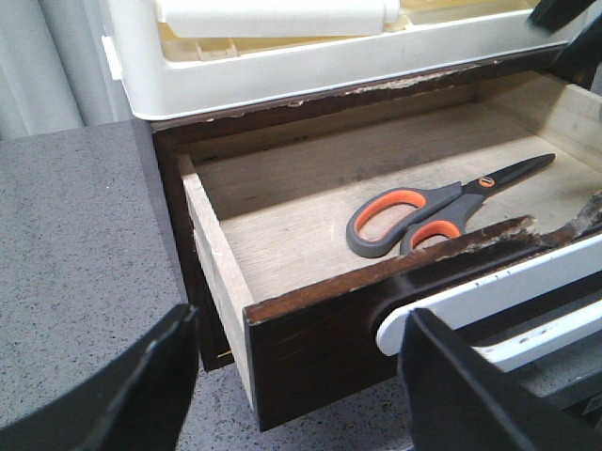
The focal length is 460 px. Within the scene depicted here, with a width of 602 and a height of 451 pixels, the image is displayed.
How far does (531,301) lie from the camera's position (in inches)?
9.03

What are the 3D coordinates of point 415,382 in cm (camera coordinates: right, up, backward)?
(2.5, -3.9, -10.3)

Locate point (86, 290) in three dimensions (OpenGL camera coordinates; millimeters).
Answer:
(-202, -79, -438)

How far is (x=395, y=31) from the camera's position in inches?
11.24

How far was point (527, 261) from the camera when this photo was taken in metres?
0.213

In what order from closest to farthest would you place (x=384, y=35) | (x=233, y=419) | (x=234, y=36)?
(x=234, y=36)
(x=384, y=35)
(x=233, y=419)

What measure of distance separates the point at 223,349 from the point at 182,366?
0.271 meters

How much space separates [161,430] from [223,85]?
0.200m

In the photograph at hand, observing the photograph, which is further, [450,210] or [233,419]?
[233,419]

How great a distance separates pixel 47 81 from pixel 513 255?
2.230 feet

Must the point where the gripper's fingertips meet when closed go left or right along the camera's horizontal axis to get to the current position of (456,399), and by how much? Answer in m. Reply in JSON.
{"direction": "right", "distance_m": 0.028}

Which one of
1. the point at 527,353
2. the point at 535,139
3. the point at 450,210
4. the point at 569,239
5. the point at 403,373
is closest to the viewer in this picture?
the point at 403,373

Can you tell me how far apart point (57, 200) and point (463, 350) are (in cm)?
57.2

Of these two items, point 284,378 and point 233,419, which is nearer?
point 284,378

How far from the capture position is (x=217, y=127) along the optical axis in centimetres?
25.7

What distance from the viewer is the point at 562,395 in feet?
1.134

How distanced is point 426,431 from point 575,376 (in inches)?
12.75

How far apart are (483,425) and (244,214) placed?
257 millimetres

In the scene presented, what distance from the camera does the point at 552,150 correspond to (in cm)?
38.4

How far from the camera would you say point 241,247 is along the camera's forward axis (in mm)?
293

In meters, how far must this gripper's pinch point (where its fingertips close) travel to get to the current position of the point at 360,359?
0.099

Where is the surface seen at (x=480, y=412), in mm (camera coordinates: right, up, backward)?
(28, -32, -73)

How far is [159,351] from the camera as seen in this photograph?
0.282ft

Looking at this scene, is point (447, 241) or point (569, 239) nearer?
point (447, 241)

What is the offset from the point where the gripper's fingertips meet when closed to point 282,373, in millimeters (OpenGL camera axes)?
(-7, -35, -72)

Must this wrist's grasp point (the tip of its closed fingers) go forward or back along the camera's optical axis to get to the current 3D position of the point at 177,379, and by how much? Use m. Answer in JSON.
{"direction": "back", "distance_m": 0.021}

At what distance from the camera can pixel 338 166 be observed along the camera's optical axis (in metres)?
0.365
